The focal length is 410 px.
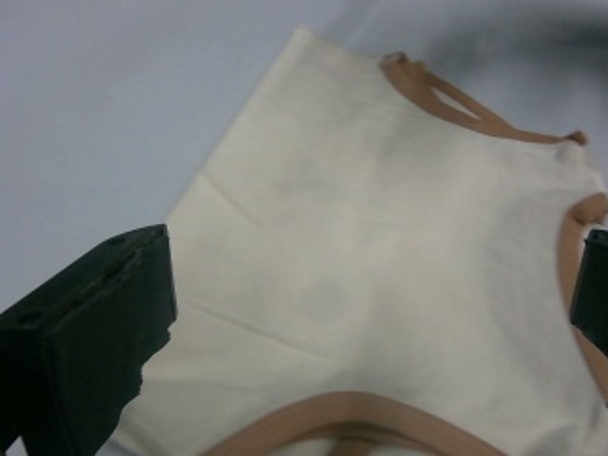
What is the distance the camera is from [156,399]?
6.67 inches

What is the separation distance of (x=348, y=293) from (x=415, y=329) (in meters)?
0.035

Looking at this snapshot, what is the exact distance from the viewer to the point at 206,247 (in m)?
0.210

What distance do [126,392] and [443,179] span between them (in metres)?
0.210

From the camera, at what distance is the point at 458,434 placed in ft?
0.526

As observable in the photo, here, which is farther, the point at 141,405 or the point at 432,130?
the point at 432,130

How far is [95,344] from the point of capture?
0.218 feet

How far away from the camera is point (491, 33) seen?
33.9 cm

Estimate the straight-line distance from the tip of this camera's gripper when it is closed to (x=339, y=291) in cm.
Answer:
8.8

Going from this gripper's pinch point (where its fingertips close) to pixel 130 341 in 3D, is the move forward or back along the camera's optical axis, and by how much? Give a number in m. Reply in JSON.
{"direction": "back", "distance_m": 0.038}

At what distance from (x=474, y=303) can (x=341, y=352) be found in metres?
0.070

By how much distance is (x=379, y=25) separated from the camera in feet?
1.112

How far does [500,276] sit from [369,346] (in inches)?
3.09

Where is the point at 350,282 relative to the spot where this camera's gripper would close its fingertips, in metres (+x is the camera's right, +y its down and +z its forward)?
(0.005, 0.019, 0.088)

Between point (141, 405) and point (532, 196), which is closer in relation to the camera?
point (141, 405)

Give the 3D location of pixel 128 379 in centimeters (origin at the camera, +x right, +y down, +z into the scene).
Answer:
(-3.1, 2.6, 7.4)

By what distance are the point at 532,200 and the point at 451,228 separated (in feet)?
0.188

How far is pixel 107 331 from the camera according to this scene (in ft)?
0.226

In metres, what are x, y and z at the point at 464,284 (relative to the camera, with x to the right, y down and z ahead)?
(0.080, 0.028, 0.200)

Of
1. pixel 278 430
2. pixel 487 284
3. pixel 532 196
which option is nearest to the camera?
pixel 278 430

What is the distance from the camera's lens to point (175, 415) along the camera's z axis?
0.546 ft

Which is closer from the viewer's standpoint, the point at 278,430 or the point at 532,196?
the point at 278,430

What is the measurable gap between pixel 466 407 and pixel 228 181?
164mm

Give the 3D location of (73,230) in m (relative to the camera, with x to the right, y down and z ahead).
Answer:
(-0.116, 0.001, 0.216)

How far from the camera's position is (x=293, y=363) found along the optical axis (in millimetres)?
178

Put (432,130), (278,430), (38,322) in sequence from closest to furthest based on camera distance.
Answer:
(38,322) → (278,430) → (432,130)

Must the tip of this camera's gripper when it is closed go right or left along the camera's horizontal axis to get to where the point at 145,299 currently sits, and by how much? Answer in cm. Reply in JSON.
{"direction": "left", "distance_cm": 4.7}
